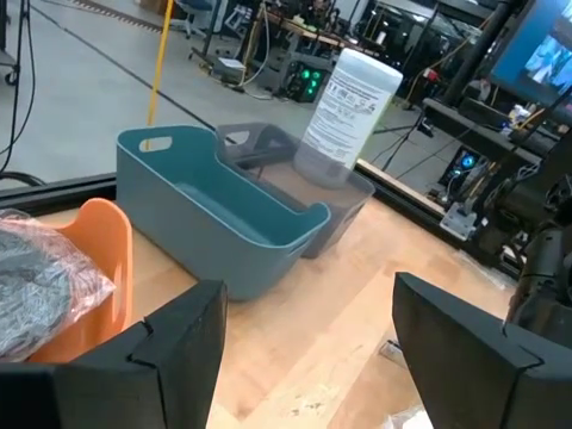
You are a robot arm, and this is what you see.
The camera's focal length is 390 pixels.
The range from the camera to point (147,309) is 30.4 centimeters.
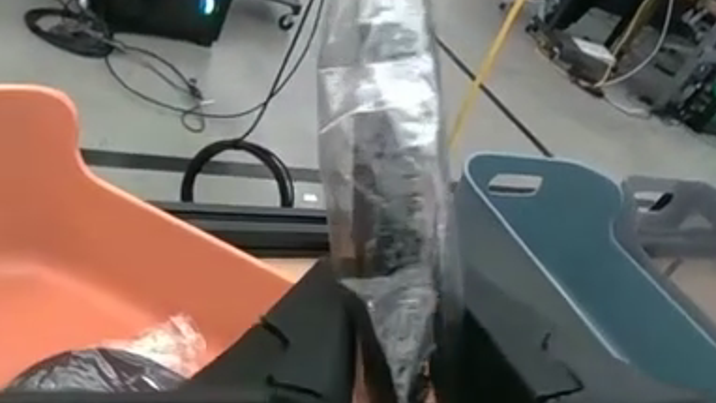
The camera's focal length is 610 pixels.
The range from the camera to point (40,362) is 21.6 centimeters.
